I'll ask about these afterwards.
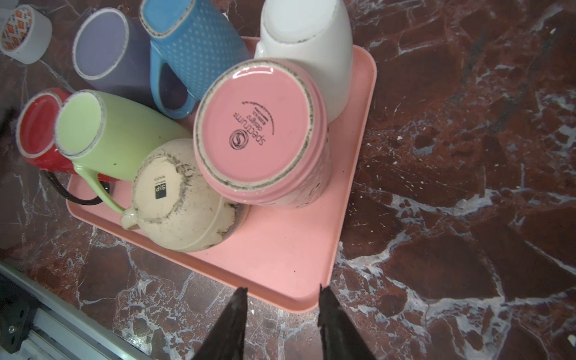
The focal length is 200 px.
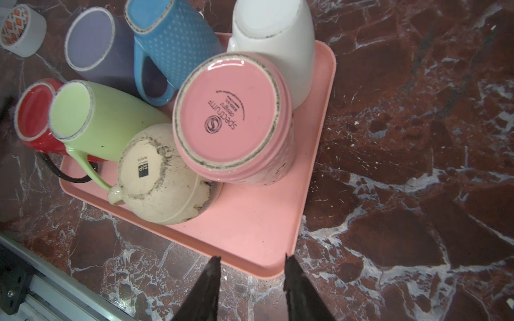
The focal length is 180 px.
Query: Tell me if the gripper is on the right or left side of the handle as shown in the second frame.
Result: right
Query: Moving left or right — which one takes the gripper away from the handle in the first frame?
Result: right
